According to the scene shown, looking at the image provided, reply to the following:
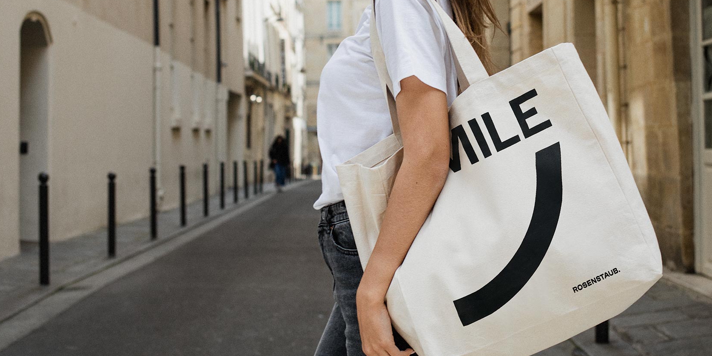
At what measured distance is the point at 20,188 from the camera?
10463 millimetres

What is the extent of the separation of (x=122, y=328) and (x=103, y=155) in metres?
7.36

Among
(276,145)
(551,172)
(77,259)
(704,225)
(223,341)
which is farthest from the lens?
(276,145)

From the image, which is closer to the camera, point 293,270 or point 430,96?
point 430,96

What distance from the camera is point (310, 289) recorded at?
6.95 metres

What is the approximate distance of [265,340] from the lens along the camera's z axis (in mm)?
5187

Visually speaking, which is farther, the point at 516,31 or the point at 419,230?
the point at 516,31

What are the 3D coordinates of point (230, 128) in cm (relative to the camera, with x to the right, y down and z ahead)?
(-396, -157, 2759)

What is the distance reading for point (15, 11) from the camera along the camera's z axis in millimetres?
8969

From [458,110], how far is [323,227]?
1.20 feet

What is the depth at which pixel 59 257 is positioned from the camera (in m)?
8.96

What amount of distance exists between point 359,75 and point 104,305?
524cm

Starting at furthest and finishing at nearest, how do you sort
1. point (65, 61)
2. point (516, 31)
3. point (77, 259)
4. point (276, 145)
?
point (276, 145) > point (516, 31) > point (65, 61) > point (77, 259)

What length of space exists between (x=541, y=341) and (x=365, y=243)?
317mm

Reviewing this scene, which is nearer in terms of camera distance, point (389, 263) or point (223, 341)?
point (389, 263)

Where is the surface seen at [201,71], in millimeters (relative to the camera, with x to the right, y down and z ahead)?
(-3663, -2531, 20686)

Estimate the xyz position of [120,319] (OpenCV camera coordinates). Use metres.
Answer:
(-1.56, 0.93, 5.85)

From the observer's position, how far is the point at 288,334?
5346 mm

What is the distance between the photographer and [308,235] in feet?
36.5

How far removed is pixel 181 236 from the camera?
11.4 m

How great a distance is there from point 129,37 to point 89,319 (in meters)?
8.71

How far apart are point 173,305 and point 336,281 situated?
491 centimetres

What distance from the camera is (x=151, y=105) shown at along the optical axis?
1537 centimetres
